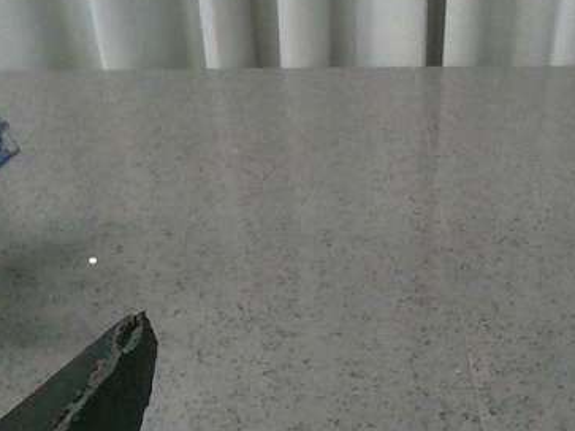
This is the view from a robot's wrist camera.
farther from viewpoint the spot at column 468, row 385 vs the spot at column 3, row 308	The spot at column 3, row 308.
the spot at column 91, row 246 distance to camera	41.3 cm.
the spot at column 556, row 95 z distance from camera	57.9 cm.
